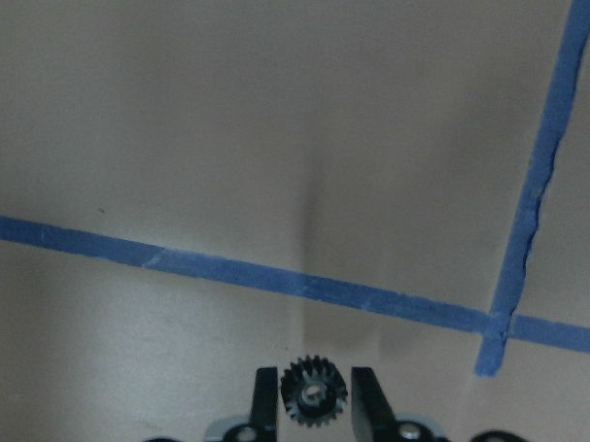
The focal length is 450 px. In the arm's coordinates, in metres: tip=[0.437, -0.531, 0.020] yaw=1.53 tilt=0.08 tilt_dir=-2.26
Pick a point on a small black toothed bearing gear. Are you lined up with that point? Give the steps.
Small black toothed bearing gear: at (314, 392)
Going straight down, the gripper lands at: (314, 395)
Gap right in the picture ~ 0.000 m
Gap up in the picture ~ 0.004 m
Picture right, in the arm's axes = (cos(yaw), sin(yaw)) = (cos(1.53), sin(1.53)) = (0.041, 0.999)
Picture up, in the arm's axes = (-sin(yaw), cos(yaw)) = (-0.999, 0.041)
Move = gap right * picture right + gap up * picture up = 0.000 * (0.041, 0.999) + 0.004 * (-0.999, 0.041) = (-0.004, 0.000) m
Target = tip + move = (0.437, -0.531) + (-0.004, 0.000) = (0.433, -0.531) m
Length of the move = sqrt((-0.004)**2 + 0.000**2) = 0.004 m
Lined up (within 0.02 m)? 0.004 < 0.02, so yes
